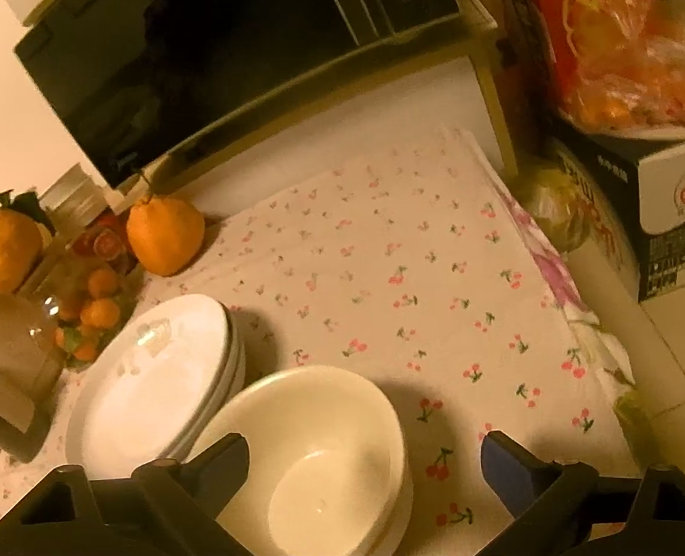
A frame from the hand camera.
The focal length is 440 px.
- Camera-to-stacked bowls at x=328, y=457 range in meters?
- Estimated at 0.199 m.
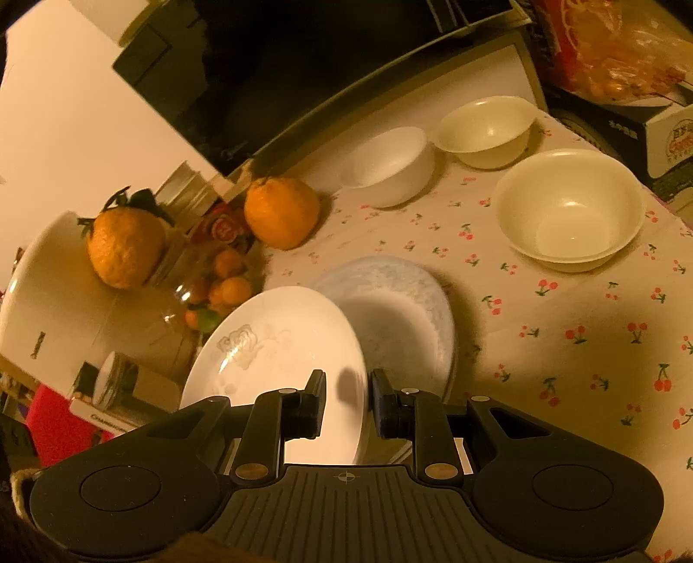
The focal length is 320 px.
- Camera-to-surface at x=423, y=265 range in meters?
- Estimated at 0.271 m.
